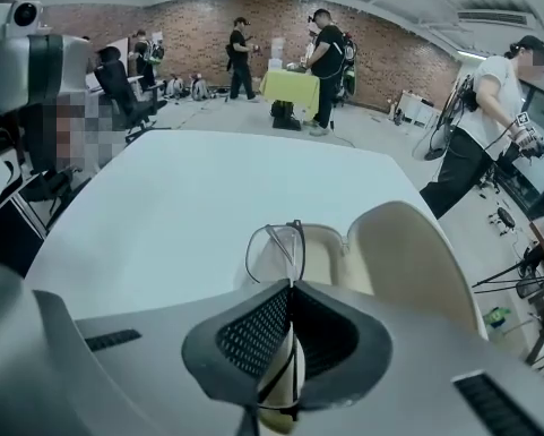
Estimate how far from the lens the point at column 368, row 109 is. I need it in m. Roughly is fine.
It's about 3.65 metres away.

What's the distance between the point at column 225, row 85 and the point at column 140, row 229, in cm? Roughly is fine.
Best guess: 501 centimetres.

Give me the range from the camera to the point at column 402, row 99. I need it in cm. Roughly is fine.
About 322 centimetres from the camera.

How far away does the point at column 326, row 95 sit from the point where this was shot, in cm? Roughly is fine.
182 centimetres from the camera.

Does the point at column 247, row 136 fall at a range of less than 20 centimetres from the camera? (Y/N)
N

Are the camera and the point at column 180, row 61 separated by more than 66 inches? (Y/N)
Y

